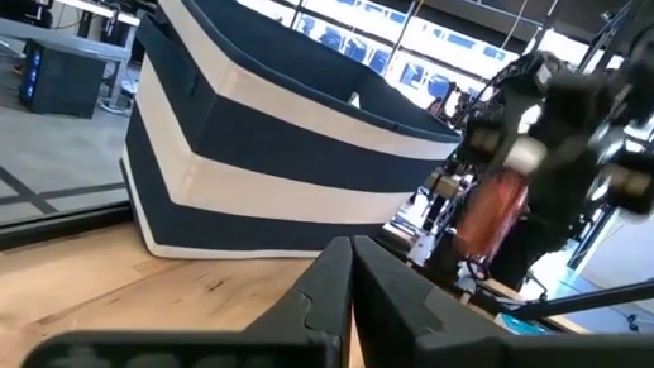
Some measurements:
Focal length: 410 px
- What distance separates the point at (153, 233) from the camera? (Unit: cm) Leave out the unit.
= 43.7
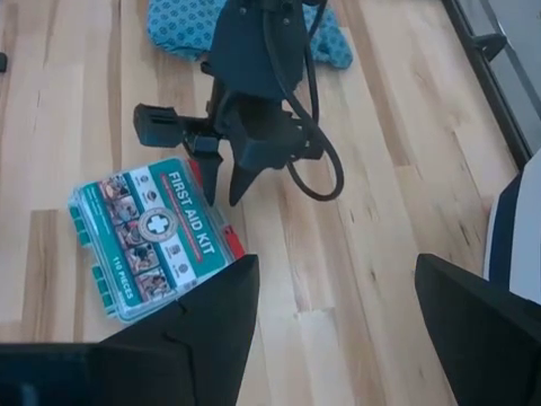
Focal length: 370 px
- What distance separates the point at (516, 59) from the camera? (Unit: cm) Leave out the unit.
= 203.2
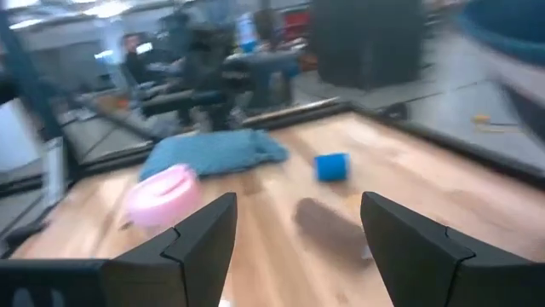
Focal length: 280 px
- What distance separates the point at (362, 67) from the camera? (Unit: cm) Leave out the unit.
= 394.1
